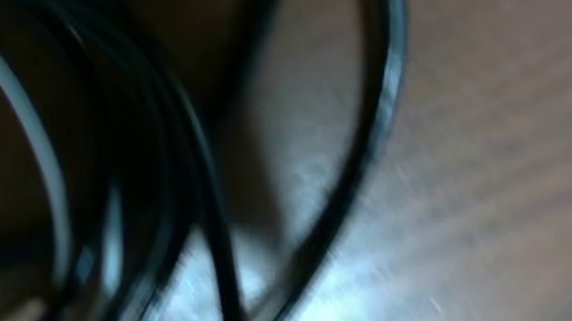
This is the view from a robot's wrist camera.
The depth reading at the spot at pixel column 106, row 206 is 4 inches.
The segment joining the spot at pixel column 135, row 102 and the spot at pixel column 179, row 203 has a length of 1 inch.
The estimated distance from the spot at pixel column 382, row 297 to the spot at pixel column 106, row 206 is 3 inches.
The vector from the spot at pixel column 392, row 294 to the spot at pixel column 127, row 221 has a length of 3 inches.
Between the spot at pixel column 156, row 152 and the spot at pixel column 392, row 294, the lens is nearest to the spot at pixel column 156, row 152.
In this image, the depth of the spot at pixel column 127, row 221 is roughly 4 inches.
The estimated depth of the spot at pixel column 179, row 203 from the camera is 4 inches.
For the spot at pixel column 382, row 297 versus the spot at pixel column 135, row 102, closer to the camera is the spot at pixel column 135, row 102.
